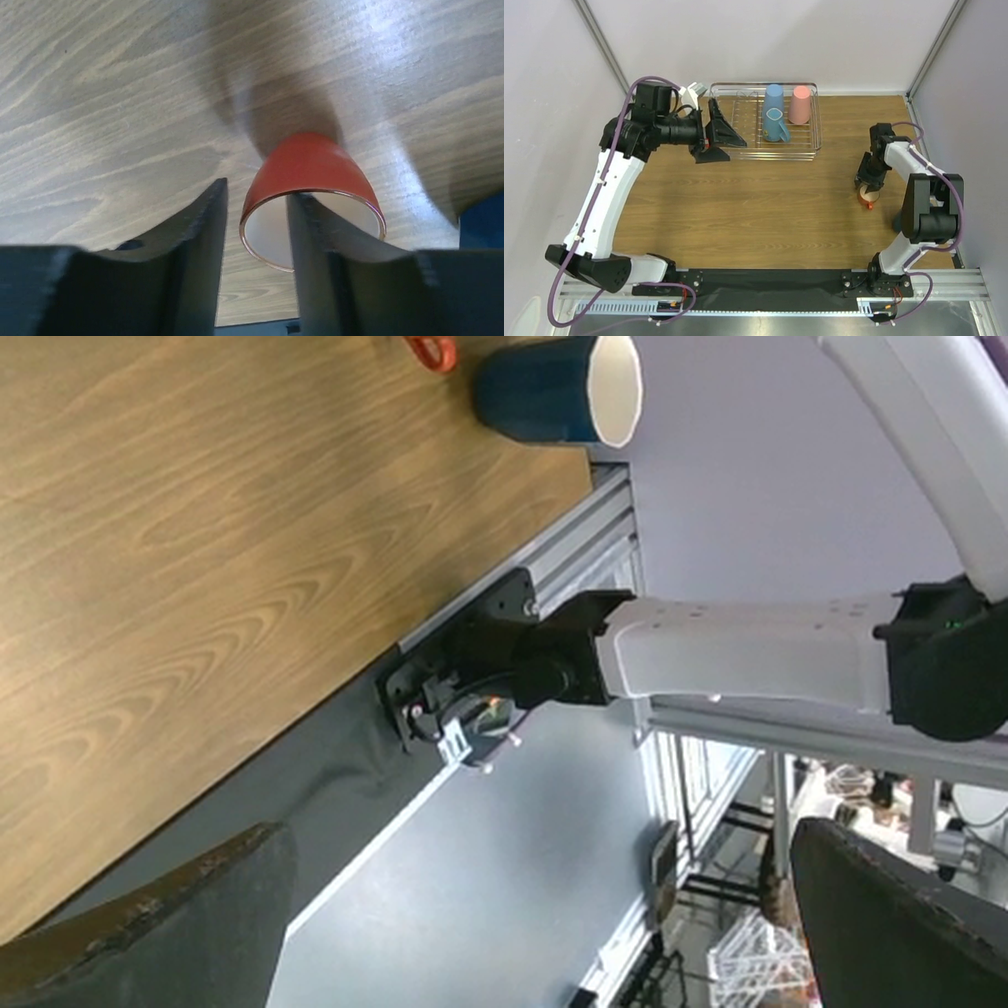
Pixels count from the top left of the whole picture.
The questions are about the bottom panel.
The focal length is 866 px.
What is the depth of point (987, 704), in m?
0.474
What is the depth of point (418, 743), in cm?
67.7
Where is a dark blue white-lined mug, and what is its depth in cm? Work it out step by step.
Pixel: (558, 385)
Edge pixels: (472, 379), (642, 379)
Size in the image = 642 - 472 = 170 px
Real size ≈ 13.1 cm
Distance = focal length · real size / size in the image = 866 · 13.1 / 170 = 66.7 cm
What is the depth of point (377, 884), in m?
0.664
